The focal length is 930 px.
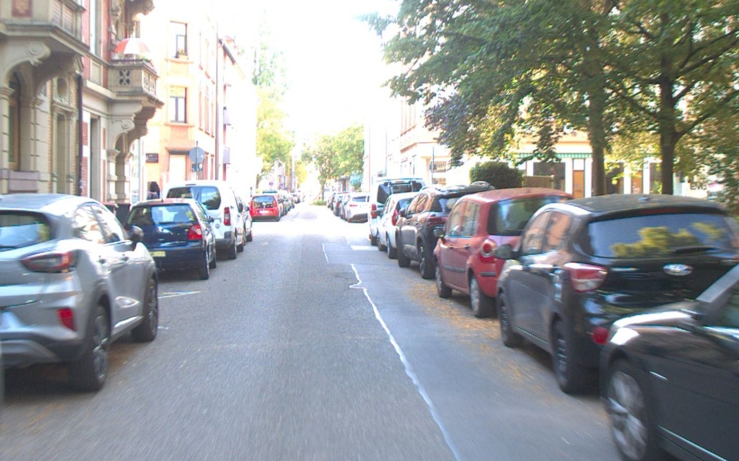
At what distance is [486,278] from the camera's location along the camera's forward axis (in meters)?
12.1

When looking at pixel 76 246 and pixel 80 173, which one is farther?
pixel 80 173

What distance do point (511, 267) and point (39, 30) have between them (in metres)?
12.1

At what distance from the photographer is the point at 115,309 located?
701 cm

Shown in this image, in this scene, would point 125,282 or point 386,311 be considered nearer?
point 125,282

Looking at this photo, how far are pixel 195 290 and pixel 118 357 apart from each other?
6431 millimetres

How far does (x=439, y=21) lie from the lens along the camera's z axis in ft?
92.8

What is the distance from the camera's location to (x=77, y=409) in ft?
22.3

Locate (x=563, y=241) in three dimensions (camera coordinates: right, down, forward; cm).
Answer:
(170, 9, 830)

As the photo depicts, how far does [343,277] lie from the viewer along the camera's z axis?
1721 centimetres

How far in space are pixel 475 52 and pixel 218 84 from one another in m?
44.1

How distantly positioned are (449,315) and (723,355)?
7724mm

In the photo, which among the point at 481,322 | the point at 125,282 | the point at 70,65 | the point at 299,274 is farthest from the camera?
the point at 70,65

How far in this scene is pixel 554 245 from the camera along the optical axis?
8.39 meters

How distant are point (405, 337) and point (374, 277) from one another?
7.25 meters

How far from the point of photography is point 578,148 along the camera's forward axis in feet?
156

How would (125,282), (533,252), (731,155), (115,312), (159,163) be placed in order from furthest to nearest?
(159,163)
(731,155)
(533,252)
(125,282)
(115,312)

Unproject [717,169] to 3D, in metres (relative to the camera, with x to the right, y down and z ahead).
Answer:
(6.99, -1.18, 19.06)

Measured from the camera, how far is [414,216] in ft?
61.4

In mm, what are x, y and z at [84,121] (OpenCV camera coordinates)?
(-7631, -2788, 24562)

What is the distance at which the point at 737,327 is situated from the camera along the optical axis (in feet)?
14.9

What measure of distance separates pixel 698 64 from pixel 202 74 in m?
34.8

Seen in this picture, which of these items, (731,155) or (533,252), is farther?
(731,155)
